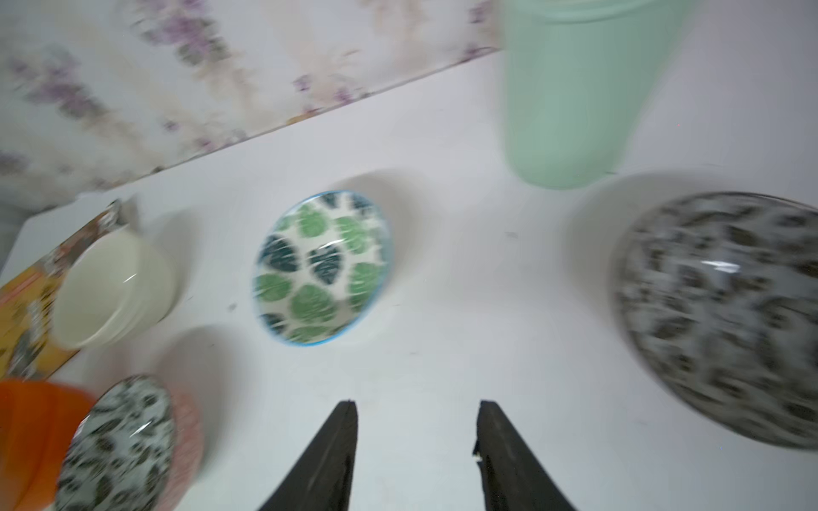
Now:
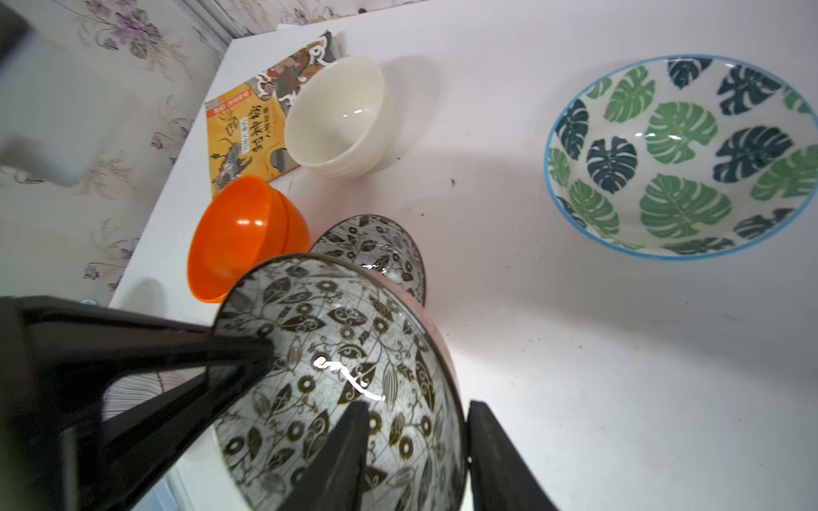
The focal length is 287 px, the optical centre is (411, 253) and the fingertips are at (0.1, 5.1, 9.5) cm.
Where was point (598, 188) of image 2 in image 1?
[322, 285]
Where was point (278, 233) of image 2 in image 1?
[35, 436]
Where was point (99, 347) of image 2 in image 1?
out of view
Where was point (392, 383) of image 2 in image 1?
out of view
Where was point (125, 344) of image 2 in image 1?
out of view
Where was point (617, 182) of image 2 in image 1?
[330, 277]
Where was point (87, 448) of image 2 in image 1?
out of view
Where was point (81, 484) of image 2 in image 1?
out of view
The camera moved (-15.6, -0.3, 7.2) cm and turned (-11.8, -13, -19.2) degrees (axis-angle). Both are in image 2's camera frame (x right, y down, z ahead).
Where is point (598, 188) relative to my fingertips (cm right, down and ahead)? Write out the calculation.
In image 1: (322, 285)
Lens distortion: small
Without the rotation = (322, 285) rotated by (11.8, 13, 19.2) degrees = (393, 207)
Disparity in x = 393 - 598 = -205 px
Pixels from centre = 393 - 411 = -18 px
Depth = (focal length × move right - pixels from centre × move ahead) / disparity = (287 × (-15.6) - (-18) × 7.2) / (-205) = (-4477.2 - (-129.6)) / (-205) = -4347.6 / (-205) = 21.2 cm
Right of the camera ≈ 13.8 cm
Down from the camera ≈ -4.5 cm
From the fingertips = (right, down, depth) - fingertips = (13.8, -4.5, 21.2) - (0.1, 5.1, 9.5) = (13.7, -9.6, 11.7) cm
Would closing now pinch that exact spot? no
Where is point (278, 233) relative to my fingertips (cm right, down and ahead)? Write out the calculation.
In image 1: (35, 436)
Lens distortion: small
Without the rotation = (35, 436) rotated by (11.8, 13, 19.2) degrees = (167, 247)
Disparity in x = 167 - 278 = -111 px
Pixels from centre = 167 - 411 = -244 px
Depth = (focal length × move right - pixels from centre × move ahead) / disparity = (287 × (-15.6) - (-244) × 7.2) / (-111) = (-4477.2 - (-1756.8)) / (-111) = -2720.4 / (-111) = 24.5 cm
Right of the camera = (x - centre x) × depth / focal length = (278 - 411) × 24.5 / 287 = -11.4 cm
Down from the camera = (y - centre y) × depth / focal length = (233 - 253) × 24.5 / 287 = -1.7 cm
From the fingertips = (right, down, depth) - fingertips = (-11.4, -1.7, 24.5) - (0.1, 5.1, 9.5) = (-11.5, -6.8, 15.0) cm
Would closing now pinch that exact spot? no
